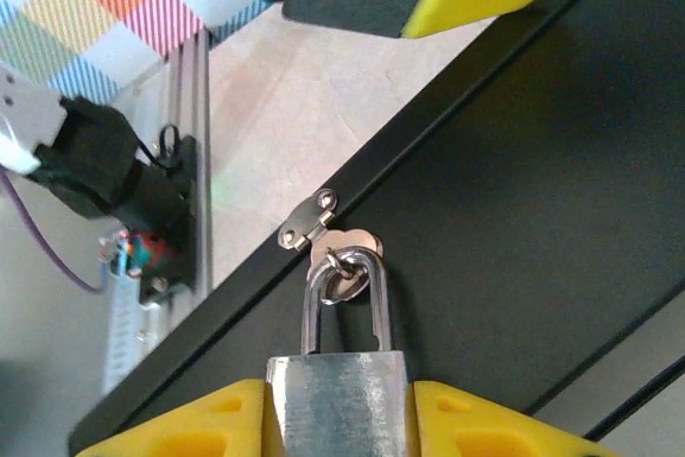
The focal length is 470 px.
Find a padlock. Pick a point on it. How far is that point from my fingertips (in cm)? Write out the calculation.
Where the fingertips would meet: at (341, 407), depth ~ 9.3 cm
Padlock: at (341, 420), depth ~ 7.8 cm
Forward = object depth - fingertip depth = 7.8 - 9.3 = -1.5 cm
Right of the fingertips ~ 0.0 cm
Down from the fingertips ~ -0.3 cm
Total distance = sqrt(forward**2 + right**2 + down**2) = sqrt((-1.5)**2 + 0.0**2 + (-0.3)**2) = 1.5 cm
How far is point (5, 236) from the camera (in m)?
0.732
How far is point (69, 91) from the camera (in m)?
0.713
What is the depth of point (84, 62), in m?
0.678
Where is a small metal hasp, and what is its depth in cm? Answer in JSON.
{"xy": [310, 221], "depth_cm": 13.3}
